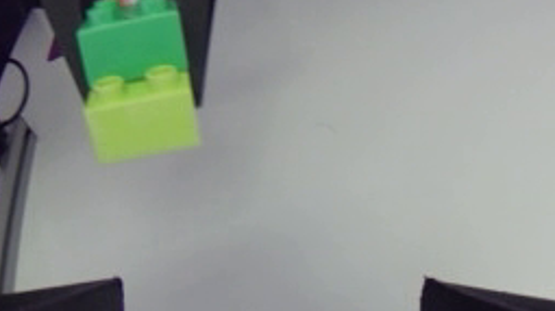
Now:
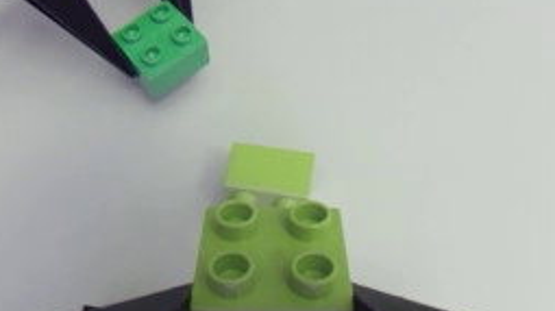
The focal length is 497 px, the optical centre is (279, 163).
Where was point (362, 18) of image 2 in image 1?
[523, 219]
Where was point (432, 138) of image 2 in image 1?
out of view
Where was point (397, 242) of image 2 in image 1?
out of view
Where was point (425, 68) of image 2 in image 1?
out of view
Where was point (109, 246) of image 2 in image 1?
out of view
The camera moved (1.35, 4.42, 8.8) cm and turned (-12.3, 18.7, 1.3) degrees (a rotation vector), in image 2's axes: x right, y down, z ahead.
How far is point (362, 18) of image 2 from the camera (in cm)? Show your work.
In image 1: (523, 219)
Lens distortion: too large to triangulate
Estimated depth ≈ 26.7 cm
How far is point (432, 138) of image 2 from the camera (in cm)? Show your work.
In image 1: out of view, so can't triangulate
Estimated depth ≈ 22.5 cm
